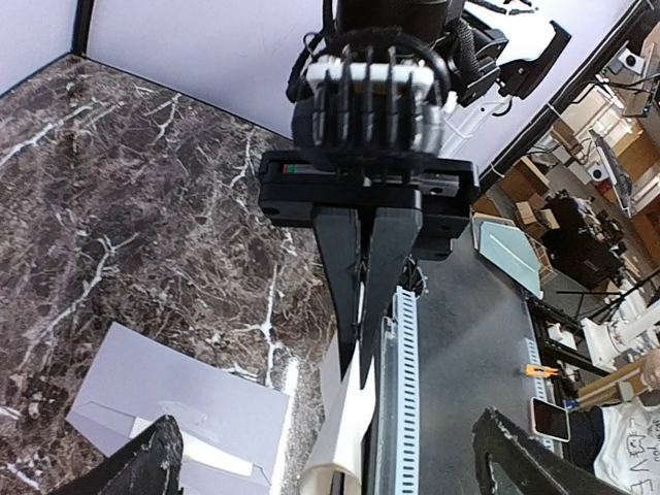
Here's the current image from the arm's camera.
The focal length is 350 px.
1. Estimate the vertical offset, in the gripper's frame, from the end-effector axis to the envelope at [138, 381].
The up/down offset of the envelope at [138, 381] from the tool axis, in the tool frame, is 16.7 centimetres down.
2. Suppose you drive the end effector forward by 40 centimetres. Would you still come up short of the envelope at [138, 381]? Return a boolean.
false
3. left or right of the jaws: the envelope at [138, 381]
Horizontally, the envelope at [138, 381] is offset from the gripper to the left.
